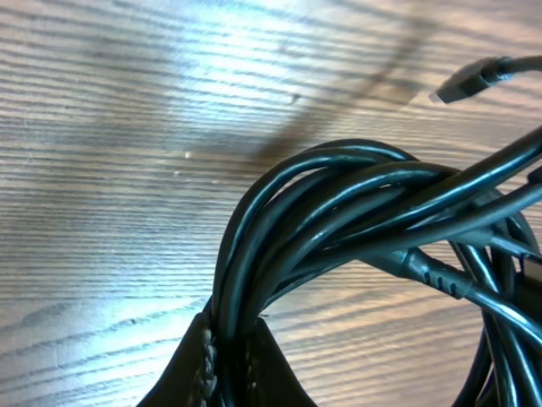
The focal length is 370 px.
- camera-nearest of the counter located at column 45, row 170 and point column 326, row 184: Point column 326, row 184
